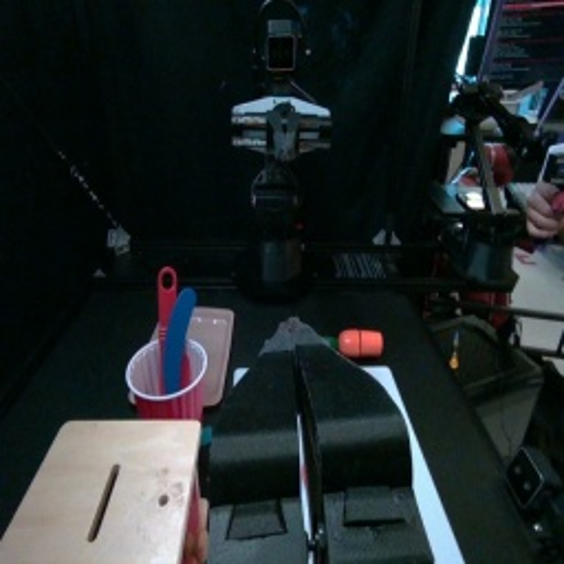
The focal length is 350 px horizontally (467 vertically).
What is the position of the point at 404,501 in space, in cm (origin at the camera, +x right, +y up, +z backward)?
(2.5, -3.3, -7.0)

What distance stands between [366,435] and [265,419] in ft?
0.074

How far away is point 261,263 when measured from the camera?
0.705 meters

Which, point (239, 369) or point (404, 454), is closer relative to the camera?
point (404, 454)

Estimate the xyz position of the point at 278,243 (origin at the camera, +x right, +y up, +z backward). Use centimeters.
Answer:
(-1.1, 6.4, -68.4)

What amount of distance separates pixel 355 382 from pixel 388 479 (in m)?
0.023

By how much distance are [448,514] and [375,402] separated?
383 mm

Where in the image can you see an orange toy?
(360,344)

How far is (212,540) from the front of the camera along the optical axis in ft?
0.218

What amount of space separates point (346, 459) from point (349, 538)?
0.036ft

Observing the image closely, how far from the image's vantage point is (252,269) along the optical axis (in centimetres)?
72.7

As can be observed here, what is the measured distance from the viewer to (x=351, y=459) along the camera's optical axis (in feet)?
0.233

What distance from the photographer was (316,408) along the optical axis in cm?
8.3

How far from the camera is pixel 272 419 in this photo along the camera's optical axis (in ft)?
0.260

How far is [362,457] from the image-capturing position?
0.071m

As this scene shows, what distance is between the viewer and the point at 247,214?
2.938 feet
